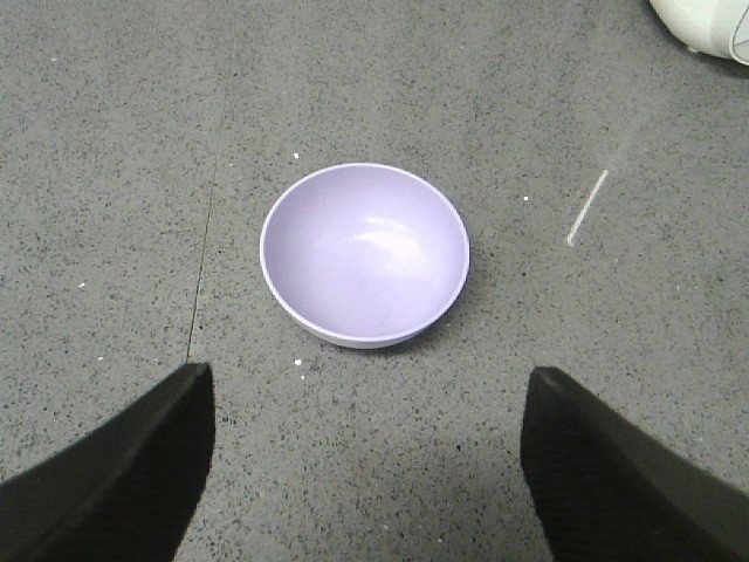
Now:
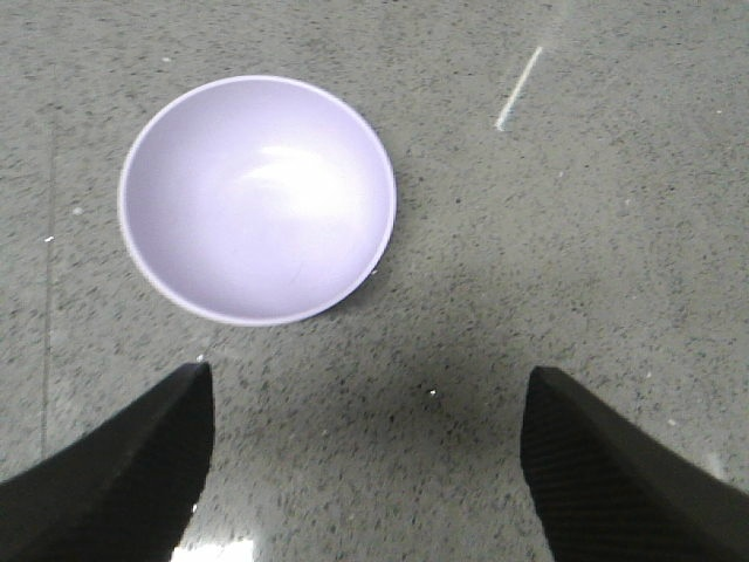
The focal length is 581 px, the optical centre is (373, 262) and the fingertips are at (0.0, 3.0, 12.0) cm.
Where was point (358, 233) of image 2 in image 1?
[436, 285]
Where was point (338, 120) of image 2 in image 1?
[427, 197]
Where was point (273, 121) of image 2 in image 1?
[376, 198]
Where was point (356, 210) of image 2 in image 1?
[436, 270]
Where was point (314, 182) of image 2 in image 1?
[403, 247]
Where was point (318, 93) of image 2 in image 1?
[415, 178]
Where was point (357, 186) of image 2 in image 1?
[438, 250]
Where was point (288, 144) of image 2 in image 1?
[386, 216]
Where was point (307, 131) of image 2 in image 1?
[402, 207]
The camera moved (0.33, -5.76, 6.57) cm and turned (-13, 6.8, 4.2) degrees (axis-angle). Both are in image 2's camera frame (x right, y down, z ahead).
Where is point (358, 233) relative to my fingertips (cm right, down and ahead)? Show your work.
In image 1: (436, 285)
Lens distortion: small
Without the rotation = (436, 285) rotated by (13, -6.8, -4.2) degrees = (364, 150)
Parallax in y = 150 − 233 = -83 px
Pixels from centre = 150 − 262 = -112 px
Depth = (focal length × move down − pixels from centre × move ahead) / parallax = (581 × (-5.76) − (-112) × 6.57) / (-83) = (-3346.56 − (-735.84)) / (-83) = -2610.72 / (-83) = 31.5 cm
Right of the camera = (x − centre x) × depth / focal length = (358 − 373) × 31.5 / 581 = -0.8 cm
Down from the camera = (y − centre y) × depth / focal length = (233 − 262) × 31.5 / 581 = -1.6 cm
From the fingertips = (right, down, depth) − fingertips = (-0.8, -1.6, 31.5) − (0.0, 3.0, 12.0) = (-0.8, -4.6, 19.5) cm
Between the fingers? no
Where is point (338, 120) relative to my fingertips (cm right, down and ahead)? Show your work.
In image 1: (427, 197)
Lens distortion: small
Without the rotation = (427, 197) rotated by (13, -6.8, -4.2) degrees = (349, 57)
Parallax in y = 57 − 120 = -63 px
Pixels from centre = 57 − 262 = -205 px
Depth = (focal length × move down − pixels from centre × move ahead) / parallax = (581 × (-5.76) − (-205) × 6.57) / (-63) = (-3346.56 − (-1346.85)) / (-63) = -1999.71 / (-63) = 31.7 cm
Right of the camera = (x − centre x) × depth / focal length = (338 − 373) × 31.7 / 581 = -1.9 cm
Down from the camera = (y − centre y) × depth / focal length = (120 − 262) × 31.7 / 581 = -7.7 cm
From the fingertips = (right, down, depth) − fingertips = (-1.9, -7.7, 31.7) − (0.0, 3.0, 12.0) = (-1.9, -10.7, 19.7) cm
Between the fingers? no
